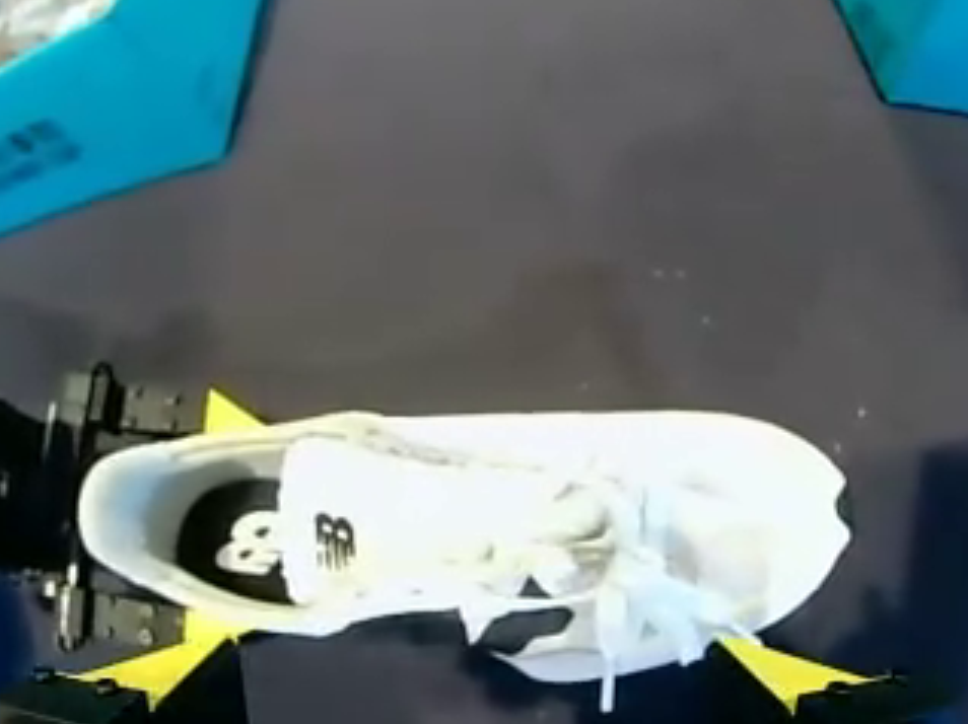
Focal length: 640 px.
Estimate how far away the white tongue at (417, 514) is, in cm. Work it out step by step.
Actual size ≈ 9.2 cm
Edges: (281, 523), (582, 505)
Apparent size = √((582 - 281)² + (523 - 505)²) = 302 px
Distance from the camera = focal length × actual size / apparent size = 640 × 9.2 / 302 = 19.5 cm
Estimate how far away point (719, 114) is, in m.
0.314
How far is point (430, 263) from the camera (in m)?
0.320
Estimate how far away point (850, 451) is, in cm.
26.3
